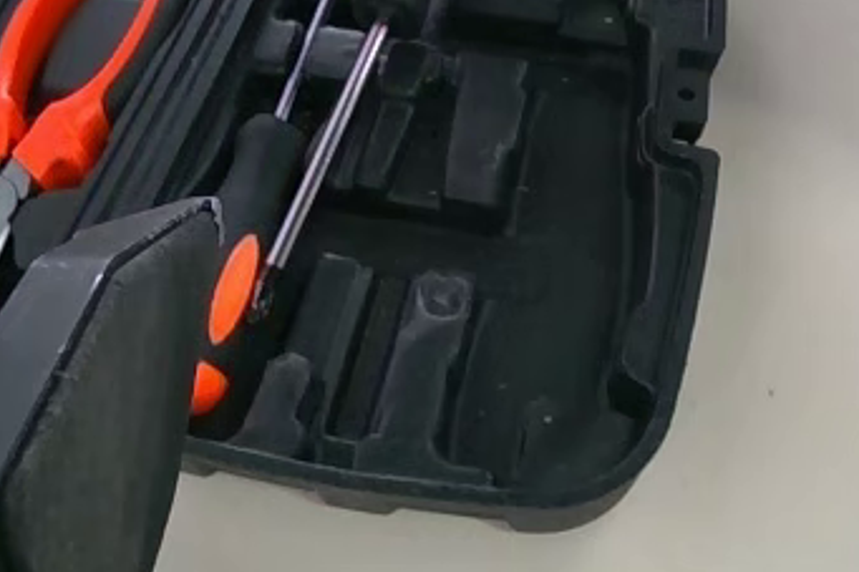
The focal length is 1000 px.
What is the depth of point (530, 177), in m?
0.279
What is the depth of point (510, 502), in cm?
20.7
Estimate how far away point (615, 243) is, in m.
0.262
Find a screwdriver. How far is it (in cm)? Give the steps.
Pixel: (270, 142)
Opposite edges: (235, 153), (295, 173)
Size in the image = √((295 - 235)² + (173 - 153)²) = 63 px
True size ≈ 1.7 cm
Distance = focal length · true size / size in the image = 1000 · 1.7 / 63 = 27.0 cm
